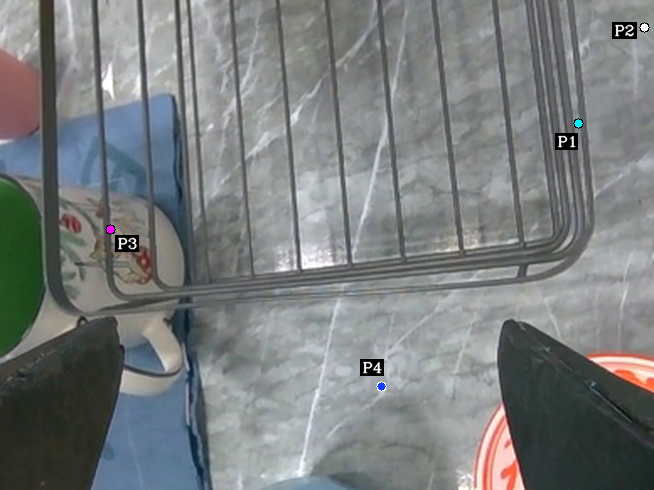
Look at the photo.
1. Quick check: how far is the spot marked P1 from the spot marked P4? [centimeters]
17.2
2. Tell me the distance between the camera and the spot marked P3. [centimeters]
36.4
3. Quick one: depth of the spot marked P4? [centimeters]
36.4
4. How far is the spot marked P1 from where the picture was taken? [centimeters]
33.0
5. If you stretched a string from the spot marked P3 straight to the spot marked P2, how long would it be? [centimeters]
29.3
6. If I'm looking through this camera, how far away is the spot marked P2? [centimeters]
31.9
